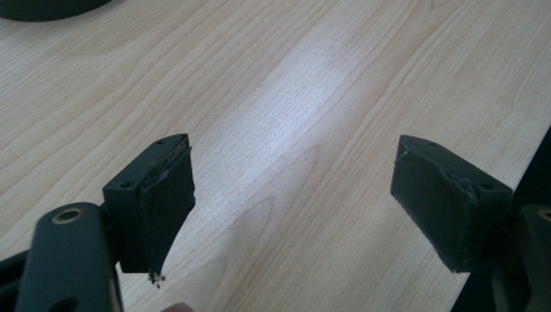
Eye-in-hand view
Which one is closer to the lens, the point at (425, 176) or the point at (205, 125), in this image?
(A) the point at (205, 125)
(B) the point at (425, 176)
Answer: B
How much distance separates the camera from the point at (484, 51)?
(A) 0.366 meters
(B) 0.097 meters
(C) 0.189 meters
Answer: C
How much farther from the camera is the point at (515, 103) than the point at (205, 239)?
(A) 0.016 meters
(B) 0.027 meters
Answer: B
is the camera less than 0.2 meters away from the point at (129, 130)
(A) No
(B) Yes
Answer: B
Depth reading at the point at (203, 56)?
(A) 0.047 meters
(B) 0.094 meters
(C) 0.024 meters
(D) 0.188 meters
Answer: D
